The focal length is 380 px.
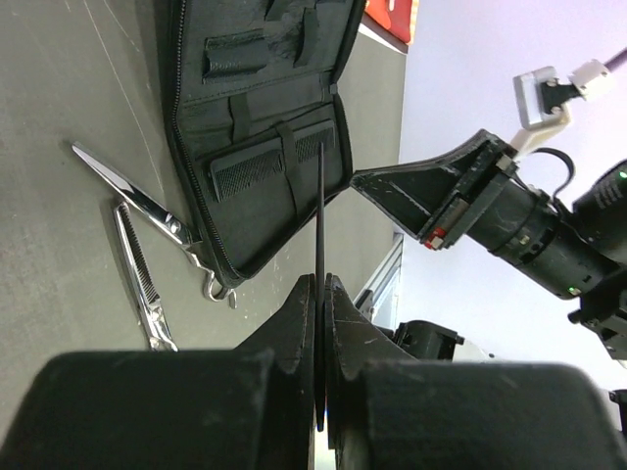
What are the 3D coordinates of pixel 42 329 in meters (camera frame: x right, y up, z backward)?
(-0.124, -0.042, -0.170)

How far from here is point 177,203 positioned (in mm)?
229

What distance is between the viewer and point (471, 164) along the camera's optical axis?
0.960 feet

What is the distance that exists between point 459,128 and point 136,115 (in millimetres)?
595

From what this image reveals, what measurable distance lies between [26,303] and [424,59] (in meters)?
0.66

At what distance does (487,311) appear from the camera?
799 millimetres

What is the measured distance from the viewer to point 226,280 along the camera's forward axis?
252 mm

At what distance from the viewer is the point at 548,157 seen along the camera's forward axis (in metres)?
0.62

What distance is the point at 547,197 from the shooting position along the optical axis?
0.986ft

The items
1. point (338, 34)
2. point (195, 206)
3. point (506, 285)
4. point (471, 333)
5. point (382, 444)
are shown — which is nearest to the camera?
point (382, 444)

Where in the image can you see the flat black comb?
(245, 174)

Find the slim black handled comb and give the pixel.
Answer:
[322,205]

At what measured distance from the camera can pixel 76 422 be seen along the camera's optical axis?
1.20 inches

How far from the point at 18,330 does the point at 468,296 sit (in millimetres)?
787

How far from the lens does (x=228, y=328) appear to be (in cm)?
30.1

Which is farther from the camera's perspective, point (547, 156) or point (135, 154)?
point (547, 156)

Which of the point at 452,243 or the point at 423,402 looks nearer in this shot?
the point at 423,402

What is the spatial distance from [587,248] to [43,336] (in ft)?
1.16

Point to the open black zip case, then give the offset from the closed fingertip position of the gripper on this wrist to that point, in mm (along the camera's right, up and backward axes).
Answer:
(255, 98), offset (-45, 114, -115)

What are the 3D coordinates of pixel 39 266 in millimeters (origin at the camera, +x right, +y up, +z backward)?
(-121, -14, -164)
